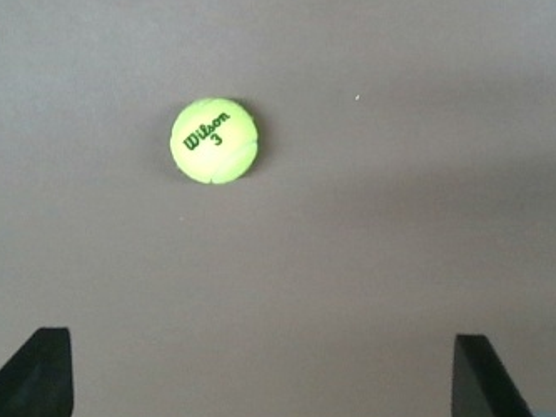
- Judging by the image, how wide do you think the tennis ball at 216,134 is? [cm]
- It measures about 6.6 centimeters.
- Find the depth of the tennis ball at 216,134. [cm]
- The tennis ball at 216,134 sits about 49.4 centimeters away.
